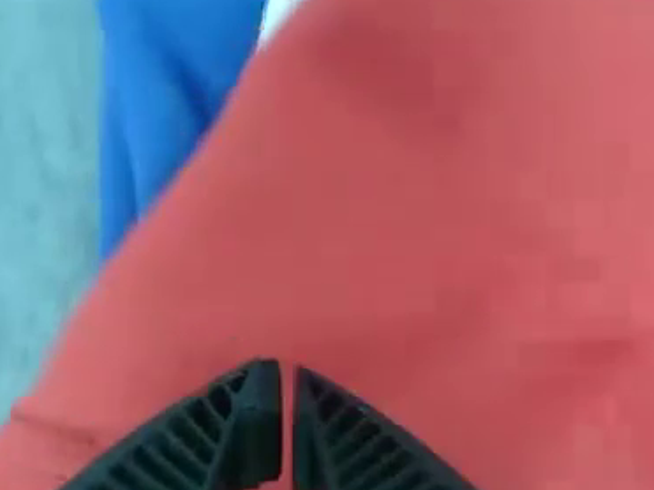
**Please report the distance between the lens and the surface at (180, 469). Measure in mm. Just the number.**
107

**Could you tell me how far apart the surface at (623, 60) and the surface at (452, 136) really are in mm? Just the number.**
47

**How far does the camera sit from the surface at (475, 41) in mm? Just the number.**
196

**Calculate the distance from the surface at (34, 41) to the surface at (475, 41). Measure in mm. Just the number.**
118

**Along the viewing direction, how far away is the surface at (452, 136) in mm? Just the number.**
194

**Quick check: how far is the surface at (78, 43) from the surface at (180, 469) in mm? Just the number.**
148

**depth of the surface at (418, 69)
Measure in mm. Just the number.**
194

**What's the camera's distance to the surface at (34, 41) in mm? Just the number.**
219

